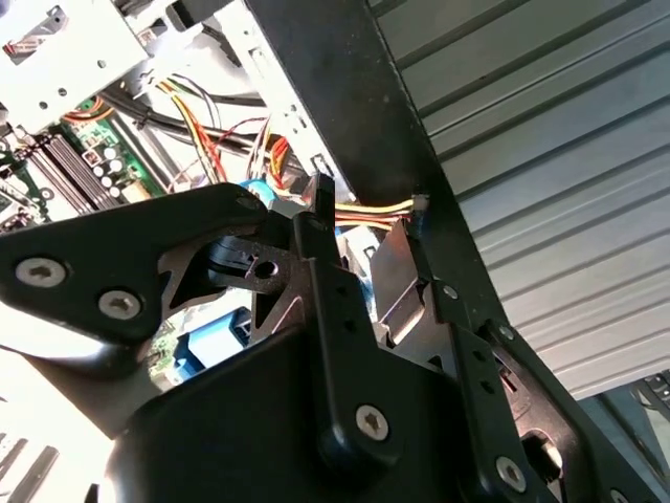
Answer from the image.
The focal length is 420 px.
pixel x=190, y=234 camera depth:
3.5 inches
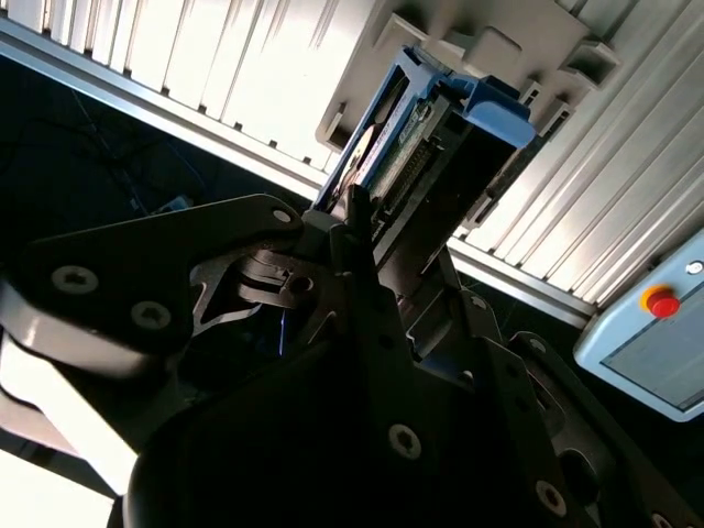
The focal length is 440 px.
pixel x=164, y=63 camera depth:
16.9 inches
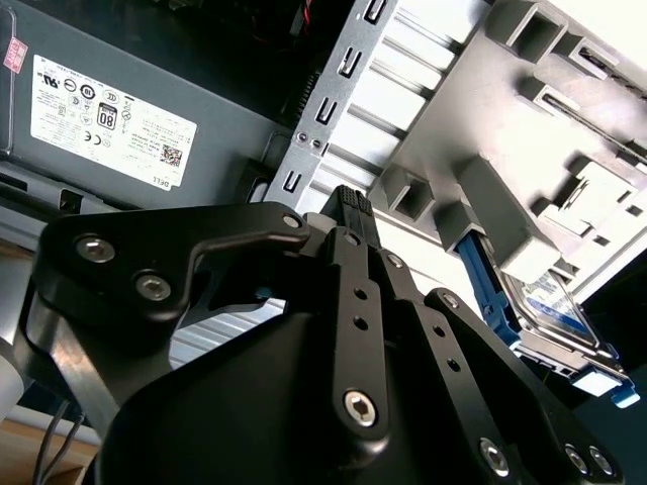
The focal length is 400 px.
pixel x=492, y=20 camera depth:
11.7 inches
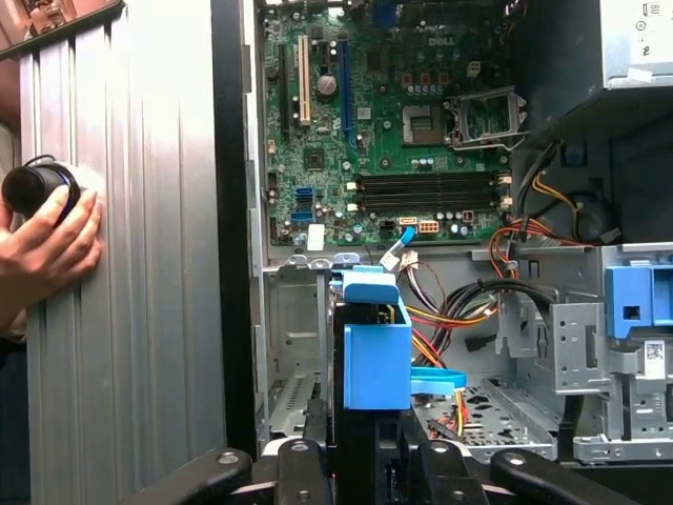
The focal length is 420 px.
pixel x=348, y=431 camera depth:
4.9 inches
